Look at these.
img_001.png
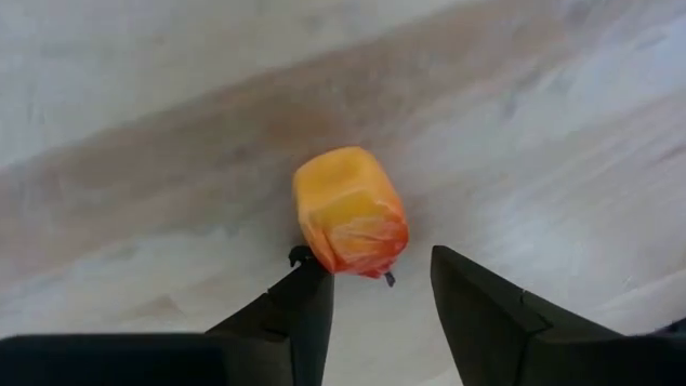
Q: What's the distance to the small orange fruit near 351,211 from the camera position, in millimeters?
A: 76
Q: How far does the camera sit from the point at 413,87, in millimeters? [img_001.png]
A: 87
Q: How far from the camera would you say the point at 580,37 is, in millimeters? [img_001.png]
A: 90
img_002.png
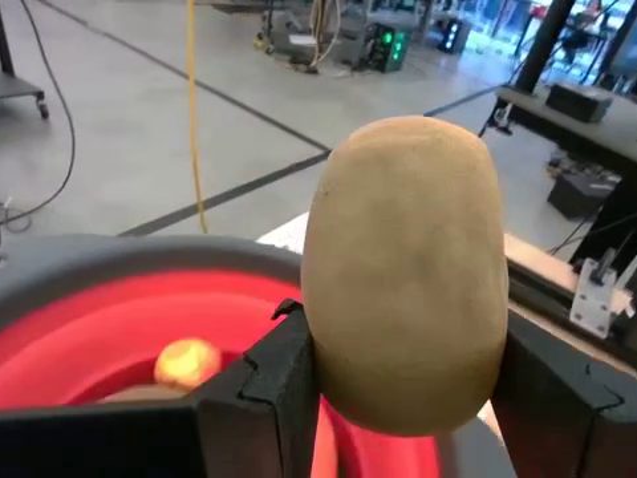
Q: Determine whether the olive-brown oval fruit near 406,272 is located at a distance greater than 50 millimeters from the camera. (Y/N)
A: Y
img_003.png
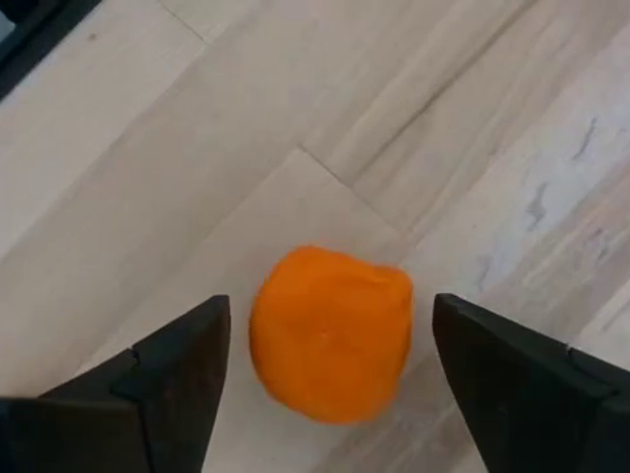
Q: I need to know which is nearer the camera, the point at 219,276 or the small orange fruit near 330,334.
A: small orange fruit near 330,334
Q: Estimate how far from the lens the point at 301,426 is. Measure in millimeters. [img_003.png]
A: 114
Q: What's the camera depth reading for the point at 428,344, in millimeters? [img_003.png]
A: 116
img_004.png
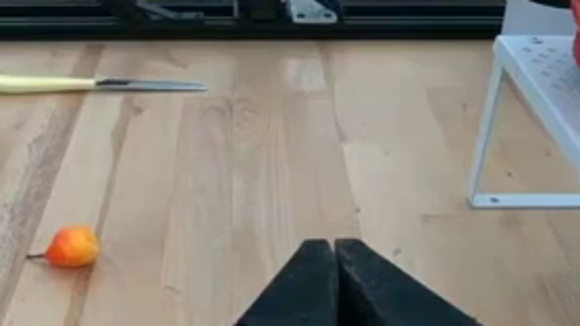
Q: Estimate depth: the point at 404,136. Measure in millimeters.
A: 601
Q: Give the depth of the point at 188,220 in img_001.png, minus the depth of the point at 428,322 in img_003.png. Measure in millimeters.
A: -25
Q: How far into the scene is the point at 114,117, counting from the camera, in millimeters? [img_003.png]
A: 135
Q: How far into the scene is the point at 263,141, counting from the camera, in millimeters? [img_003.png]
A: 130
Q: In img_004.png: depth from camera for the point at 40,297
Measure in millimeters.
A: 424
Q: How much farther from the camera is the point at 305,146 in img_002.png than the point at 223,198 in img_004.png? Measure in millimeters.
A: 2365
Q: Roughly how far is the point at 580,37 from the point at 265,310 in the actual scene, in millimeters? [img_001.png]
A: 102
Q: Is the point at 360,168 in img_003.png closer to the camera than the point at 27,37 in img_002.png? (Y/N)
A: Y
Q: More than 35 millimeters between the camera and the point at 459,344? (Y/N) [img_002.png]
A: Y
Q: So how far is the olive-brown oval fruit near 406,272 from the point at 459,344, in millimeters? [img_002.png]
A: 18
